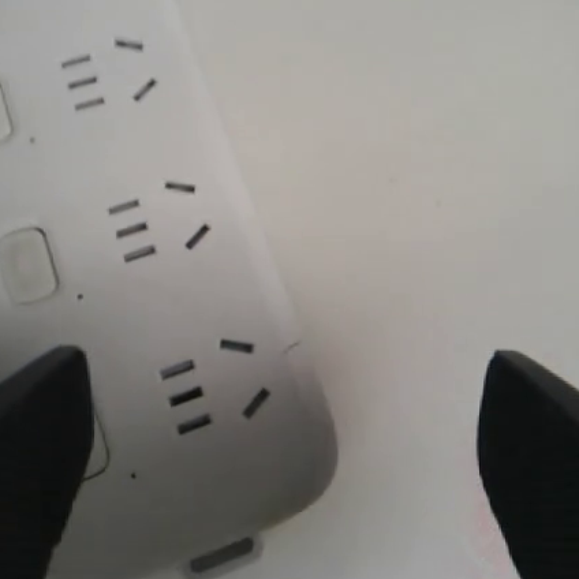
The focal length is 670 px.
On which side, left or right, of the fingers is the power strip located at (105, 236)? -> The answer is left.
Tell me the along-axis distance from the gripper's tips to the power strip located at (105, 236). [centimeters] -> Looks like 4.8 centimeters.
